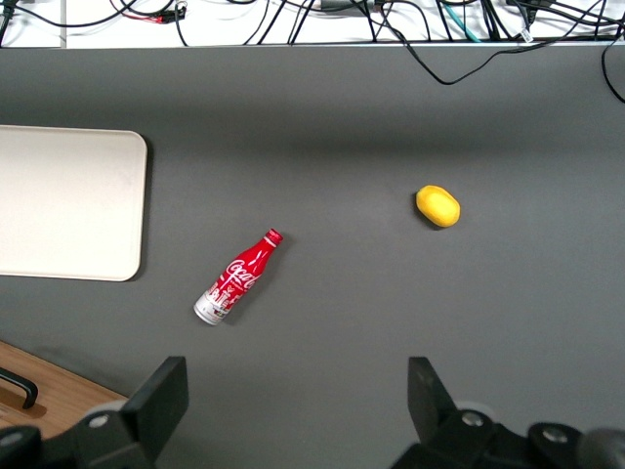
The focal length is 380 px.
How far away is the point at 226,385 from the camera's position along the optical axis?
0.67 meters

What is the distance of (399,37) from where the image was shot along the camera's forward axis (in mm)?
682

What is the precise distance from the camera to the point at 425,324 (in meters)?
0.67

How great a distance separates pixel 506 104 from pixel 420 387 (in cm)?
70.2

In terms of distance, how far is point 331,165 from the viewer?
0.68 m

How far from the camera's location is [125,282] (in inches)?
26.63

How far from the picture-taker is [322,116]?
0.68 m

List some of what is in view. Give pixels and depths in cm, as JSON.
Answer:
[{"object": "cabinet", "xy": [58, 396], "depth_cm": 59.7}]

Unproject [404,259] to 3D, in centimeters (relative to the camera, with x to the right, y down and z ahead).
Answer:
(15.7, 4.3, 67.2)

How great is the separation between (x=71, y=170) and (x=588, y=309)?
38.08 inches

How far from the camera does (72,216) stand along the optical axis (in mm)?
679

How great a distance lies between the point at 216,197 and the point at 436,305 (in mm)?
438

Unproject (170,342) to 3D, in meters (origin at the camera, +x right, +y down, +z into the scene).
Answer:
(-0.263, 0.193, 0.673)

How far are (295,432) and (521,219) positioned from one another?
0.56 m

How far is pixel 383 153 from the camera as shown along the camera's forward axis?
678mm
